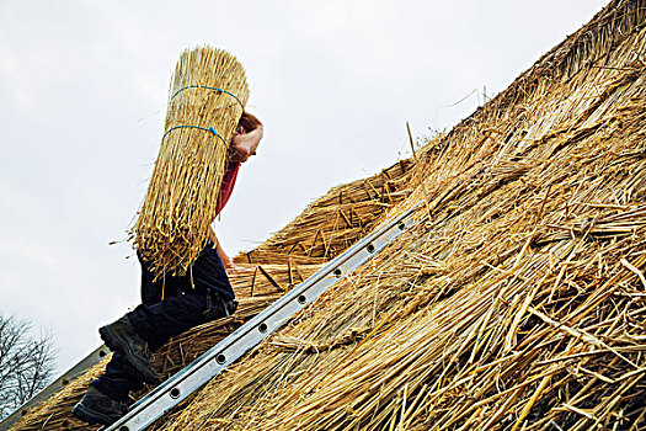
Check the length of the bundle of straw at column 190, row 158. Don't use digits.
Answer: ninety-one centimetres
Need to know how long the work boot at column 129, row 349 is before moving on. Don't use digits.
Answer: twenty-eight centimetres
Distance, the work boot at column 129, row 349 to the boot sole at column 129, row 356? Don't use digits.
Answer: three centimetres
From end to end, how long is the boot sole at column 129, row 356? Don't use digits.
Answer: twenty-nine centimetres
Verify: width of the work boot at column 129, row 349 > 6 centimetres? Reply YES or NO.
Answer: YES
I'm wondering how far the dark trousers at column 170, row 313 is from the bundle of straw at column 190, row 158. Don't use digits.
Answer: sixty centimetres
